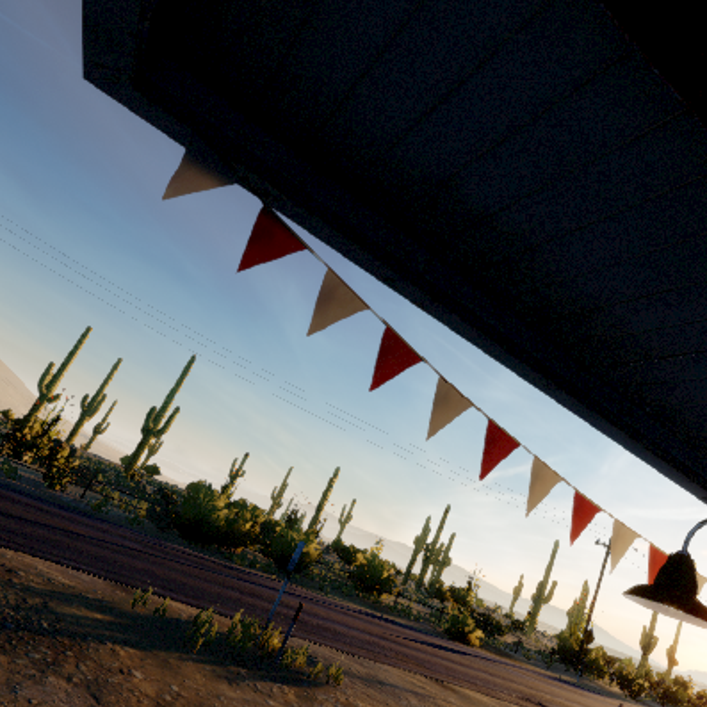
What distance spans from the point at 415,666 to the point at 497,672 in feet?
21.4

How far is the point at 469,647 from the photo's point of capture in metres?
22.5

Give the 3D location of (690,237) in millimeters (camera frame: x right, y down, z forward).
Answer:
(1677, -578, 2632)

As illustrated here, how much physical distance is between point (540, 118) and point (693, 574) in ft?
8.07

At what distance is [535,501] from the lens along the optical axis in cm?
398

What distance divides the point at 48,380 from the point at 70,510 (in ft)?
122

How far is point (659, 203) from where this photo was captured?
254 centimetres

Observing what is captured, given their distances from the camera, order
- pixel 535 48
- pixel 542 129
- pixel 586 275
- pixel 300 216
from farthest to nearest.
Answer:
pixel 300 216, pixel 586 275, pixel 542 129, pixel 535 48

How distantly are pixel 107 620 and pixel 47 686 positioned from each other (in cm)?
275

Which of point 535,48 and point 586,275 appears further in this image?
point 586,275

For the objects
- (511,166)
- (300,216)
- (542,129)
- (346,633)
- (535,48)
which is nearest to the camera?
(535,48)

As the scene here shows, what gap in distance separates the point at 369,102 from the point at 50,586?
8.74 meters

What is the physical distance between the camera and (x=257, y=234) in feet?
11.0

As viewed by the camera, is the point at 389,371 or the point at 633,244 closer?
the point at 633,244

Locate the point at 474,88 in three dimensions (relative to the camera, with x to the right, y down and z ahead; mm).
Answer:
(550, -1166, 2505)

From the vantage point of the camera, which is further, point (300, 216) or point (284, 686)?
point (284, 686)

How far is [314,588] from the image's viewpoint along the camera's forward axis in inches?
891

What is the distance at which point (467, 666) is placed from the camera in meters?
16.4

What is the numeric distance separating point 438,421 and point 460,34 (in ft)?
7.33

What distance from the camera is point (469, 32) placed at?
7.49 ft

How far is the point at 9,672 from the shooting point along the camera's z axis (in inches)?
225

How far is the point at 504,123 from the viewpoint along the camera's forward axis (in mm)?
2593

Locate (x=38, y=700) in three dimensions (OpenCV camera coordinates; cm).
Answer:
(-269, 305, 534)
